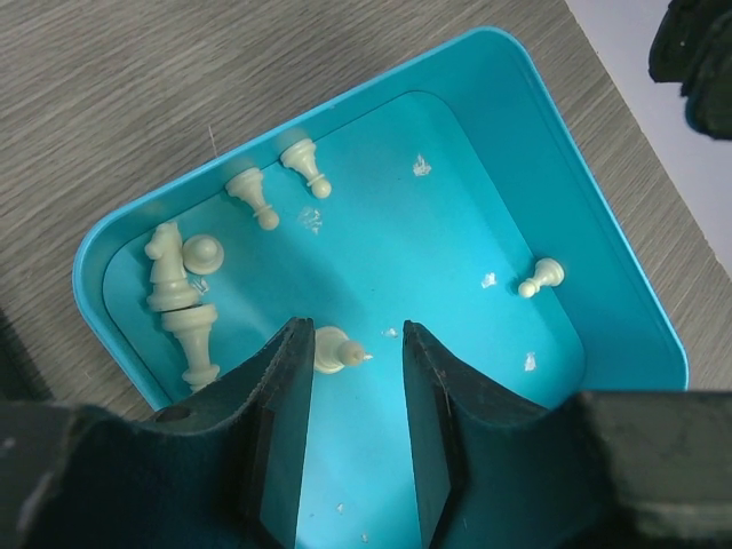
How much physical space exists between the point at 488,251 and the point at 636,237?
0.119m

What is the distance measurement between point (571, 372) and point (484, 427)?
0.217 metres

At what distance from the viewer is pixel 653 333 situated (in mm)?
205

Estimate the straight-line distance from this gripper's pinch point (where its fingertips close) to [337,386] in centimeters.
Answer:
5.5

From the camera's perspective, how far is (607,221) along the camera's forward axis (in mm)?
191

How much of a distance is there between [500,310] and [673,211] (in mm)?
164

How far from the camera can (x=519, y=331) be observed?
23.6 cm

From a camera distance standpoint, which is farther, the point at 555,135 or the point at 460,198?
the point at 460,198

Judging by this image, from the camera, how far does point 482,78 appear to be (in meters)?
0.199

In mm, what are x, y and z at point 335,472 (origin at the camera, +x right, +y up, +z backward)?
(-13, -84, -192)

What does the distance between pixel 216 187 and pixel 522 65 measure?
13.1 centimetres

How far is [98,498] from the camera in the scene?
0.034m

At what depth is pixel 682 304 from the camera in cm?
29.3

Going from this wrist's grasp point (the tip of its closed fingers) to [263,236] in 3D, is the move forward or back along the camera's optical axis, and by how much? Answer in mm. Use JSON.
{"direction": "forward", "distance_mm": 39}

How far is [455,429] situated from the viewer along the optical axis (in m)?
0.070

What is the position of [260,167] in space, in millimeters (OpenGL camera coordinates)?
(-44, 45, -184)

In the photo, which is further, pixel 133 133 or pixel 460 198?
pixel 460 198

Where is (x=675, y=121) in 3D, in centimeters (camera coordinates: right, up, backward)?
(19.5, 9.8, -28.2)

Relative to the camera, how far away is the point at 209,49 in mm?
188

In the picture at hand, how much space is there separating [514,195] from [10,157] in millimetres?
214

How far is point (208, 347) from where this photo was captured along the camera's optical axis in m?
0.176

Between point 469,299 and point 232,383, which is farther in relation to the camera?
point 469,299

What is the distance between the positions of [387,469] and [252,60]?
191 mm

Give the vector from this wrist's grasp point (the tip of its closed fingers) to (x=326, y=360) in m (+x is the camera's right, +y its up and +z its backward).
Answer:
(-0.013, -0.016, -0.035)

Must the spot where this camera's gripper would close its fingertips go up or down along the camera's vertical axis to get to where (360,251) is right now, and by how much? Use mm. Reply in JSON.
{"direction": "up", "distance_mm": 30}

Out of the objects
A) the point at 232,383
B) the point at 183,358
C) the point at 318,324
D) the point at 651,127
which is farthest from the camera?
the point at 651,127

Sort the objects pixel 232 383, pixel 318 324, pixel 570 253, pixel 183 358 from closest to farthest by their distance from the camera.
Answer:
pixel 232 383 → pixel 183 358 → pixel 318 324 → pixel 570 253
